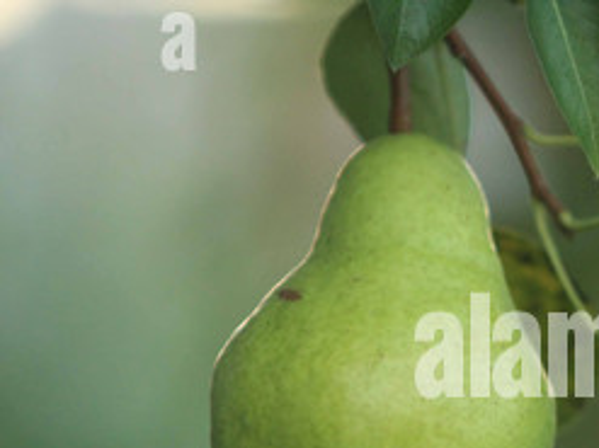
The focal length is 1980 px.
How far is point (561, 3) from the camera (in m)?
0.391
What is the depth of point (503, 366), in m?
0.399
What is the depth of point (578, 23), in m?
0.389
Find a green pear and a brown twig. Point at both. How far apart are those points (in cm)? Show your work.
Green pear: pixel (362, 391), depth ≈ 37.7 cm
Brown twig: pixel (510, 127), depth ≈ 43.4 cm
Difference across the image ≈ 6.4 cm
Depth difference = 43.4 − 37.7 = 5.7 cm
Distance = √(difference across the image² + depth difference²) = √(6.4² + 5.7²) = 8.6 cm
